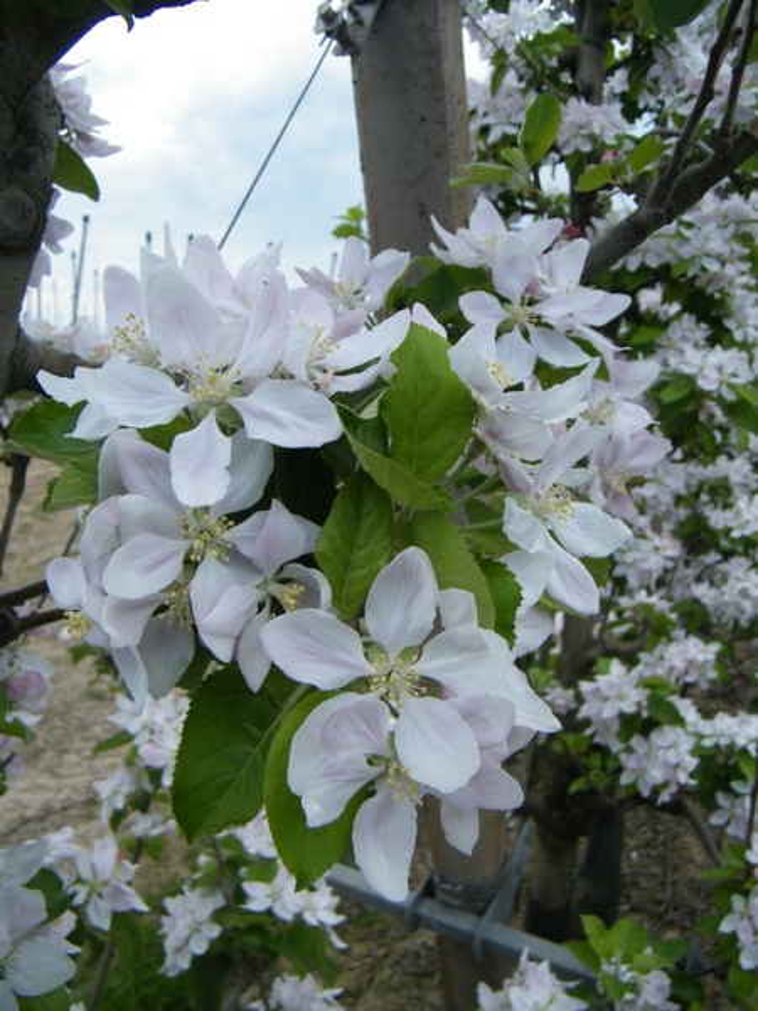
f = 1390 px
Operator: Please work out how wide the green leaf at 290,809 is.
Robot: 1.2 inches
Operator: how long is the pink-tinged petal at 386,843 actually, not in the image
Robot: 1.4 inches
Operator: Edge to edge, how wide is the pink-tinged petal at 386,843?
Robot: 0.8 inches
